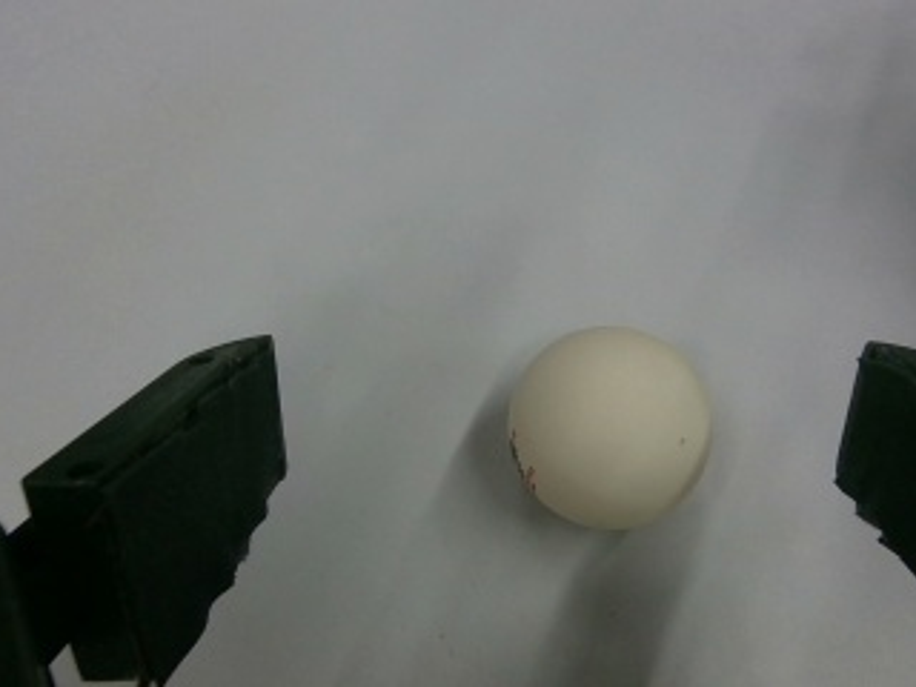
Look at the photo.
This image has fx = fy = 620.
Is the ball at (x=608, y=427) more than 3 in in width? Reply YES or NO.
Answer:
NO
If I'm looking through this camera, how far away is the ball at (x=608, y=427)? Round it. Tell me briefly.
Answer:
That's 4 in.
